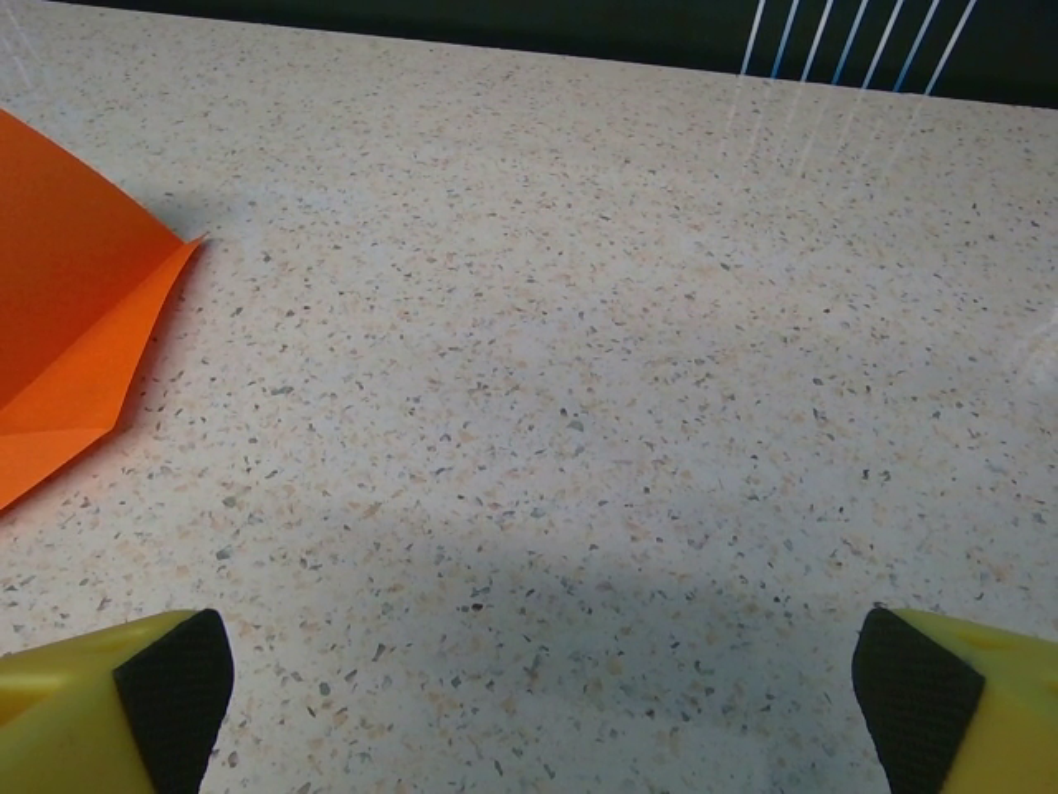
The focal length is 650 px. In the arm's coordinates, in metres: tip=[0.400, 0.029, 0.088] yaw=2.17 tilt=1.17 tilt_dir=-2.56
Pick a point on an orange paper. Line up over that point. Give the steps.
Orange paper: at (90, 265)
Spot straight below the gripper: (525, 765)
Offset right in the picture ≈ -0.160 m
Offset up in the picture ≈ 0.155 m
Picture right, in the arm's axes = (cos(yaw), sin(yaw)) = (cos(2.17), sin(2.17)) = (-0.564, 0.826)
Picture up, in the arm's axes = (-sin(yaw), cos(yaw)) = (-0.826, -0.564)
Move = offset right × picture right + offset up × picture up = -0.160 × (-0.564, 0.826) + 0.155 × (-0.826, -0.564) = (-0.038, -0.220) m
New position = tip + move = (0.400, 0.029) + (-0.038, -0.220) = (0.362, -0.191) m
Length of the move = √((-0.038)² + (-0.220)²) = 0.223 m
Lined up already (within 0.02 m)? 0.223 ≥ 0.02, so no
